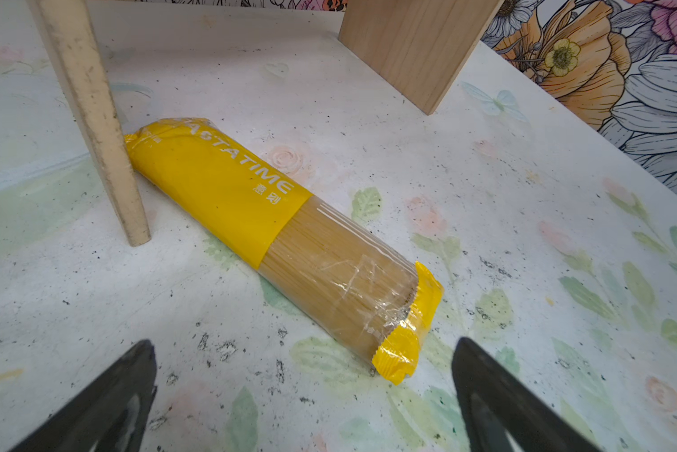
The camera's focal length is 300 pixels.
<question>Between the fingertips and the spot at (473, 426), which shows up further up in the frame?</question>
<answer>the fingertips</answer>
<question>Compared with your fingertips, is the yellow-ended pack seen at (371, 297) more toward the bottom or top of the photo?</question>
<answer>top</answer>
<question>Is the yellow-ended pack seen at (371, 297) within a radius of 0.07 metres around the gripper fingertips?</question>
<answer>nope</answer>
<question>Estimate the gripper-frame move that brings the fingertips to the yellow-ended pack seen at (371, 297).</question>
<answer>right: 0.046 metres; down: 0.066 metres; forward: 0.088 metres</answer>
